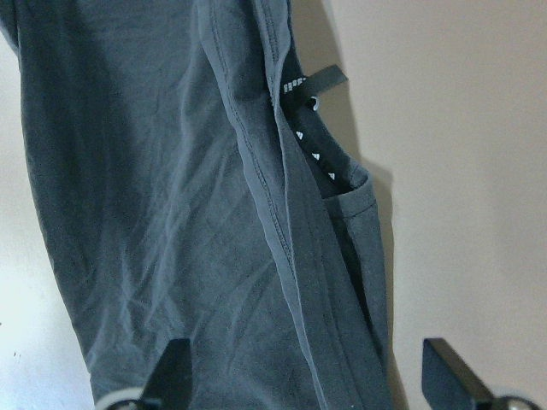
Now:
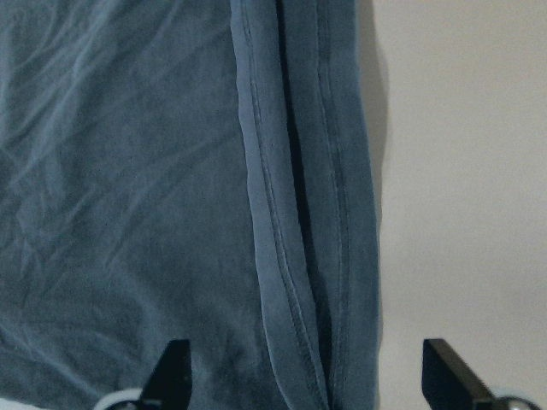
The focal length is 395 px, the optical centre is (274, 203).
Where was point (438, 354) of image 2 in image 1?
on the gripper
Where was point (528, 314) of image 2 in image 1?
out of view
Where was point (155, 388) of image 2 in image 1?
on the gripper
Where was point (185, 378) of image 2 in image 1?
on the gripper
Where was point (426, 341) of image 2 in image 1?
on the gripper
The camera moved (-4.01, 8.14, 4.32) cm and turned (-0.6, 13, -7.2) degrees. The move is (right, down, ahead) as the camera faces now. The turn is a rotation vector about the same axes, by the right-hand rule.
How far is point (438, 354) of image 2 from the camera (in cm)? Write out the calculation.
Same point in image 1: it moves with the camera, so can't triangulate
Depth: about 13.0 cm
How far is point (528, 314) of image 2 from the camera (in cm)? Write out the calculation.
Same point in image 1: out of view, so can't triangulate
Depth: about 19.4 cm
